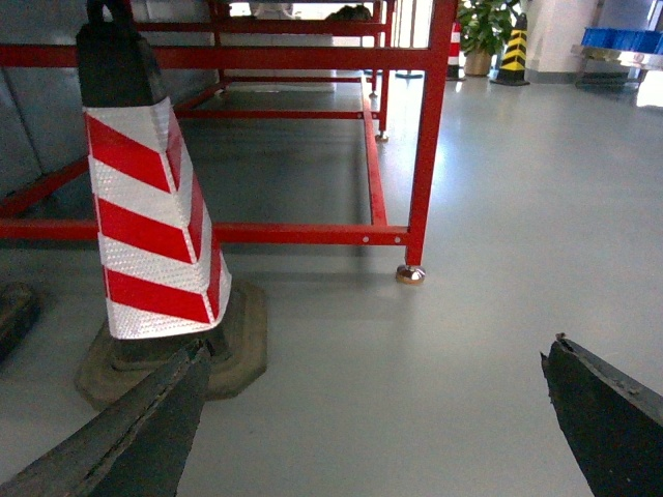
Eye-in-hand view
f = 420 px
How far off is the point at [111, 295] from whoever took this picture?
approximately 73 centimetres

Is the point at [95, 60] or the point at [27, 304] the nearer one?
the point at [95, 60]

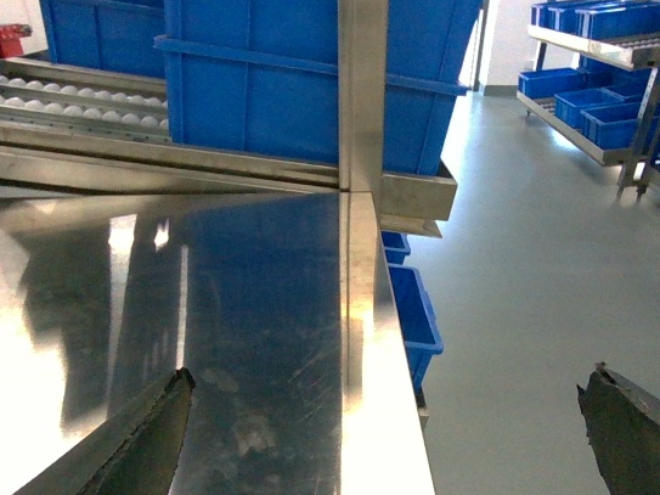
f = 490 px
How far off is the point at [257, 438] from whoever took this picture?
approximately 34 centimetres

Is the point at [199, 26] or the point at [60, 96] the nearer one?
the point at [199, 26]

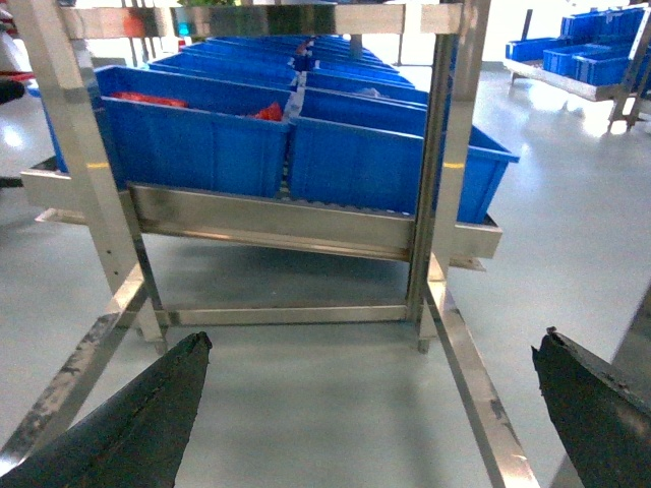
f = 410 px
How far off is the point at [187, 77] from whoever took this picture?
approximately 103 centimetres

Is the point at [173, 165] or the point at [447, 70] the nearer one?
the point at [447, 70]

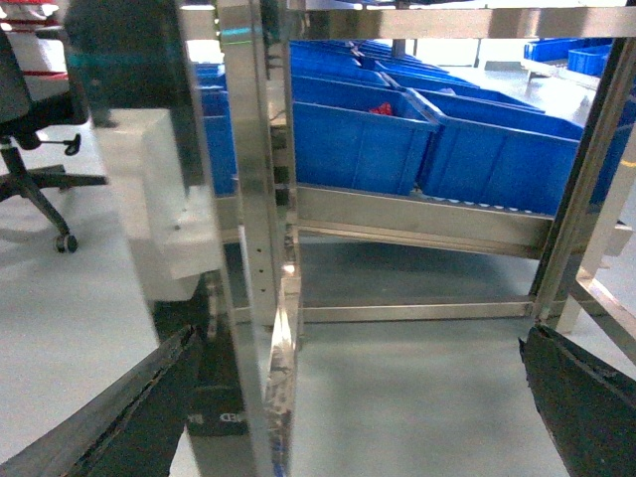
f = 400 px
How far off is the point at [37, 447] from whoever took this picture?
approximately 6 centimetres

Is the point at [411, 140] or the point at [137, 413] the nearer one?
the point at [137, 413]

